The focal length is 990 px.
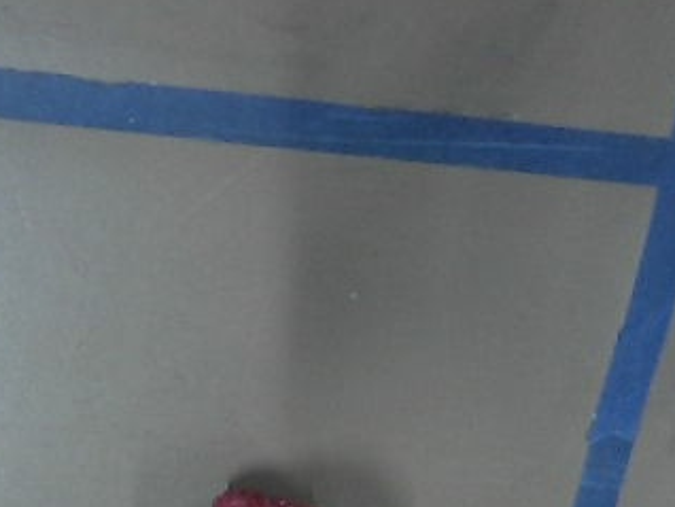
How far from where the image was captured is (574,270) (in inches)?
8.44

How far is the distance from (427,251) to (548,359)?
37mm

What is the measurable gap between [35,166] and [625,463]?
0.478ft

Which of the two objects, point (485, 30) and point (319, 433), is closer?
point (485, 30)

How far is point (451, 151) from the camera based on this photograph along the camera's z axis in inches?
8.08

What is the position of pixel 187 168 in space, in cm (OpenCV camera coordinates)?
(-3.0, -1.7, 20.1)

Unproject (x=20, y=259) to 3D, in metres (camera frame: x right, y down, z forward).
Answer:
(-0.066, 0.001, 0.203)

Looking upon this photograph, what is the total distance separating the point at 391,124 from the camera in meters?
0.20

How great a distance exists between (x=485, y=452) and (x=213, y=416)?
2.44 inches

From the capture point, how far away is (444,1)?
7.77 inches

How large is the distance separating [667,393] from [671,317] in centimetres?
1.8

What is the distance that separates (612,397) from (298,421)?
0.229ft

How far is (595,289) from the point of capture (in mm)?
216

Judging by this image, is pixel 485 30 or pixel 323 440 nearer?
pixel 485 30

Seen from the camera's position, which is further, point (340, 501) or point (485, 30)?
point (340, 501)

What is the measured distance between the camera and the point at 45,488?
0.22m

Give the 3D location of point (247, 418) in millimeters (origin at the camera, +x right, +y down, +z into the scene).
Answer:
(-20, 37, 217)

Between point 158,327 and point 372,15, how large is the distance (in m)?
0.08

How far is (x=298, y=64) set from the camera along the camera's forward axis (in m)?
0.20

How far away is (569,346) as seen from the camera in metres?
0.22

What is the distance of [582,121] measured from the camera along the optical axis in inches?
8.12
